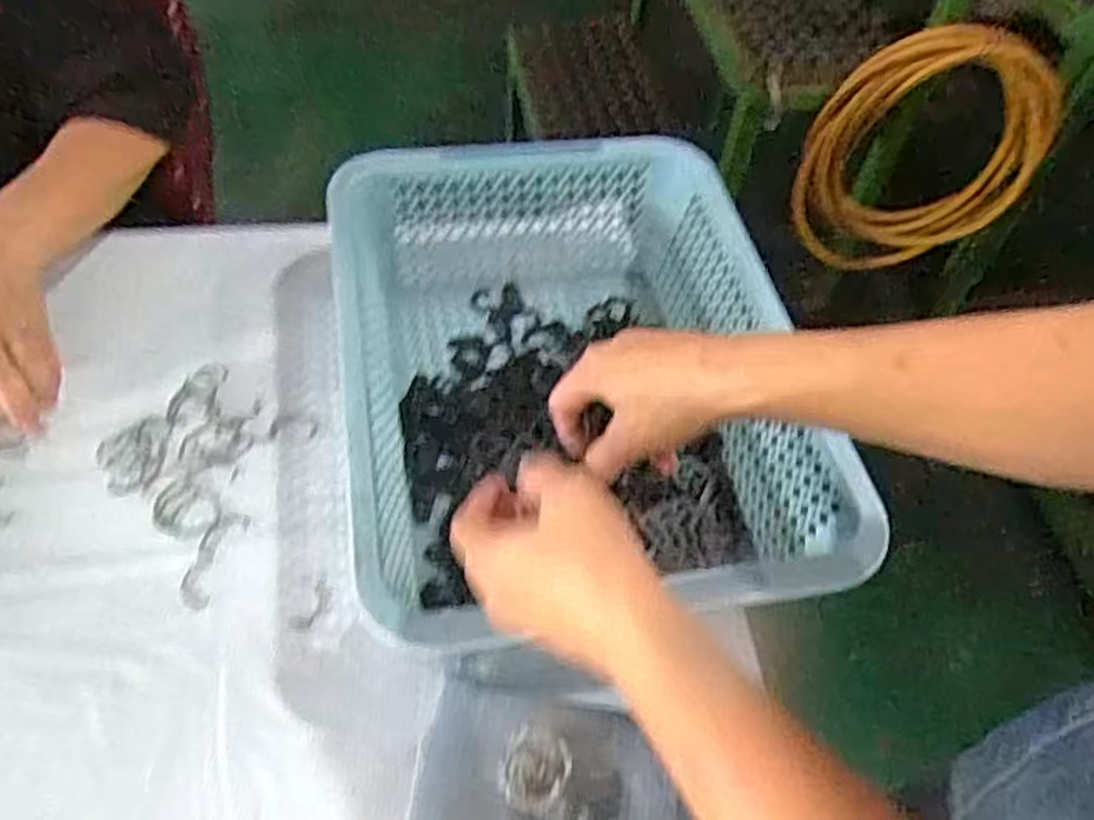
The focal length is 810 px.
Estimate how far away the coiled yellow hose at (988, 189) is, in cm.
121.9
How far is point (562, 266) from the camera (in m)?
0.50
